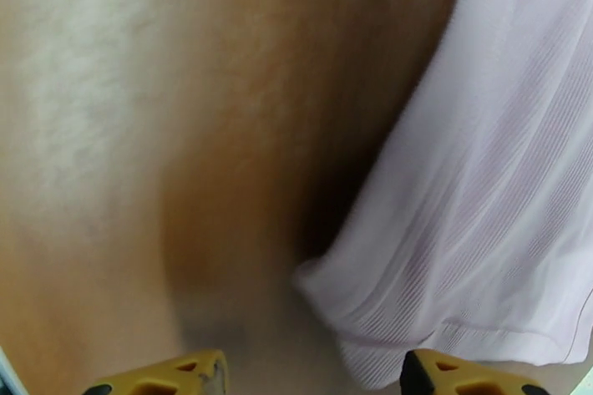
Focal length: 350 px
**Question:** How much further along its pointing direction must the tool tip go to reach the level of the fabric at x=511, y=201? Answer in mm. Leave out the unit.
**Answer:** 48

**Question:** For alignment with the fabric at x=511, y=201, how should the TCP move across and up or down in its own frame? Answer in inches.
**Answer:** right: 2.8; up: 0.9

